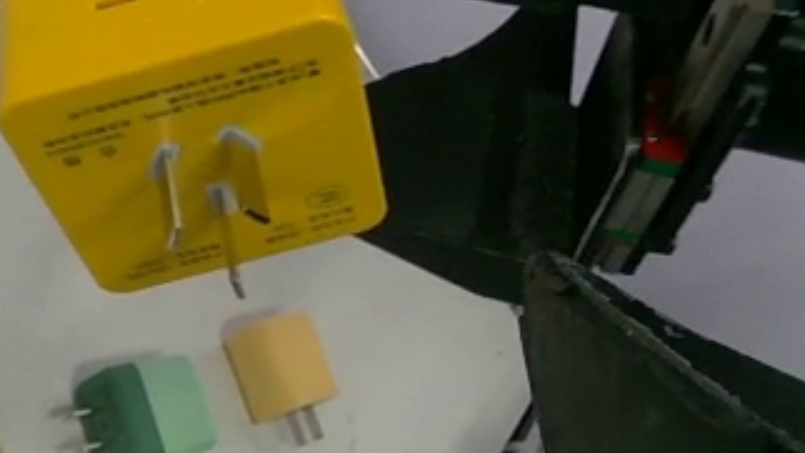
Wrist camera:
how much further does the gripper need to advance to be level with the yellow plug seen at column 183, row 108
Answer in inches. That'd be 1.0 inches.
what's the side-to-side gap from the fingers to the yellow plug seen at column 183, row 108
Answer in inches. Approximately 0.4 inches to the left.
